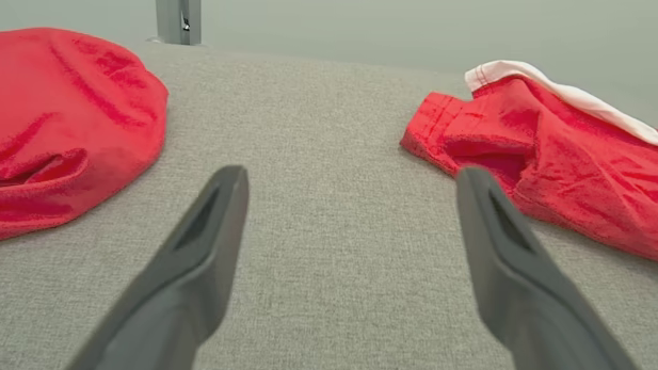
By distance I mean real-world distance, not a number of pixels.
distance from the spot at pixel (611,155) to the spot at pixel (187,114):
29.5 centimetres
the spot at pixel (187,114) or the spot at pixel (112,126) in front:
The spot at pixel (112,126)
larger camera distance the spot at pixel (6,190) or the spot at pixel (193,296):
The spot at pixel (6,190)
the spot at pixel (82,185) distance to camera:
26.9 centimetres
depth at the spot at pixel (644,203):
28.3 centimetres
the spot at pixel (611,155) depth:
34.9 centimetres
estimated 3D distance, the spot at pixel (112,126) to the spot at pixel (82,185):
5.4 centimetres
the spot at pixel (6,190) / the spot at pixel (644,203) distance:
33.4 centimetres
